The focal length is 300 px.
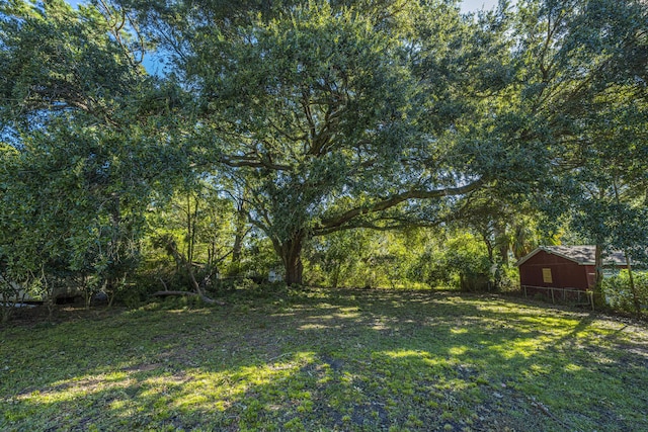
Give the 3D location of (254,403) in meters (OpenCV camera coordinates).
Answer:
(-0.75, 2.02, 3.26)

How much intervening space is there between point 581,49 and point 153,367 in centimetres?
1058

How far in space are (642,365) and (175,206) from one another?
1110cm

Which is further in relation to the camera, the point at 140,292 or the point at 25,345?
the point at 140,292

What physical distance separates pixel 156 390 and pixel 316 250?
13122 mm

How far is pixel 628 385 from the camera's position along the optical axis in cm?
414

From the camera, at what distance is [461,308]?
1041 cm

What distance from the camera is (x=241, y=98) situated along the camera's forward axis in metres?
6.73

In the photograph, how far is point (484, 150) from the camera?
6.86 m

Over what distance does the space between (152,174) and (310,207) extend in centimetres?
409

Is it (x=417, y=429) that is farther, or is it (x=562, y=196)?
(x=562, y=196)

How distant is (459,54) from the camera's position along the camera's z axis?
8.44 m

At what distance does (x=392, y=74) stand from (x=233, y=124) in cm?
378

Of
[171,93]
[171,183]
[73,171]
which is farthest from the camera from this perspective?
[171,93]

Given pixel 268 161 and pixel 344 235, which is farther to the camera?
pixel 344 235

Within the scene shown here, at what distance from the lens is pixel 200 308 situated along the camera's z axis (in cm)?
946

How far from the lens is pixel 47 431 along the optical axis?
2.81 meters

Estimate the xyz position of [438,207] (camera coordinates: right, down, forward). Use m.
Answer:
(4.53, -0.32, 11.91)

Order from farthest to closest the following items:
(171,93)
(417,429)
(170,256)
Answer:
(170,256), (171,93), (417,429)

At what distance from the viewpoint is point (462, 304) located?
37.5 ft

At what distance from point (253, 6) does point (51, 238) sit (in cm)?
757

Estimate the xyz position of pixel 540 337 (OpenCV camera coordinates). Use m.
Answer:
(4.68, 2.63, 6.54)

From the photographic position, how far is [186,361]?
182 inches
